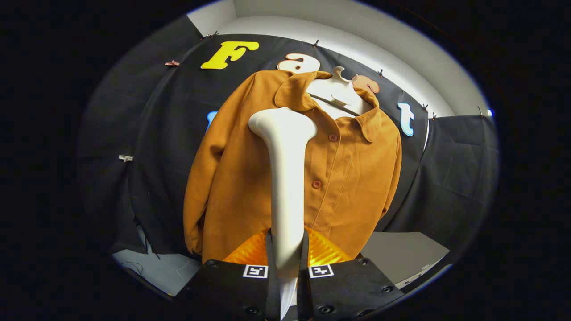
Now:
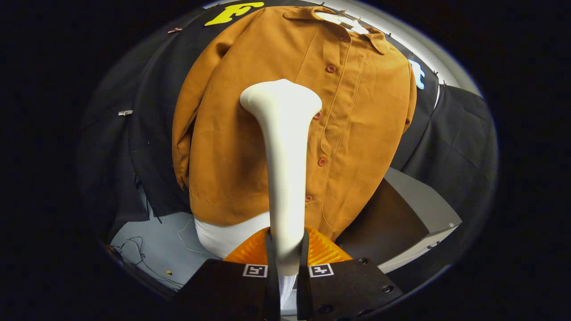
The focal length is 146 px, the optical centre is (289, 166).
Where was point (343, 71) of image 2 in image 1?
[326, 184]
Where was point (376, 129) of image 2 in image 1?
[354, 226]
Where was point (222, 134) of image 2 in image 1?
[227, 238]
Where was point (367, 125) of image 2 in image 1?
[345, 226]
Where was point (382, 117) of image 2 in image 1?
[360, 215]
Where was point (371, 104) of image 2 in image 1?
[351, 207]
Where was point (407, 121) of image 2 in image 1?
[386, 209]
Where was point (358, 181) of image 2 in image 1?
hidden
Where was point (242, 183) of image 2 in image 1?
hidden
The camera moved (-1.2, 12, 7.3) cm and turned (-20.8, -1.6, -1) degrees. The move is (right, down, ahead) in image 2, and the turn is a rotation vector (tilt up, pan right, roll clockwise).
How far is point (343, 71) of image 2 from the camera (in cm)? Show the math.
Same point in image 1: (326, 184)
Lens distortion: too large to triangulate
Depth: about 17.2 cm
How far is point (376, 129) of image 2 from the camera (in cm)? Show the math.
Same point in image 1: (354, 226)
Lens distortion: too large to triangulate
Depth: about 21.5 cm
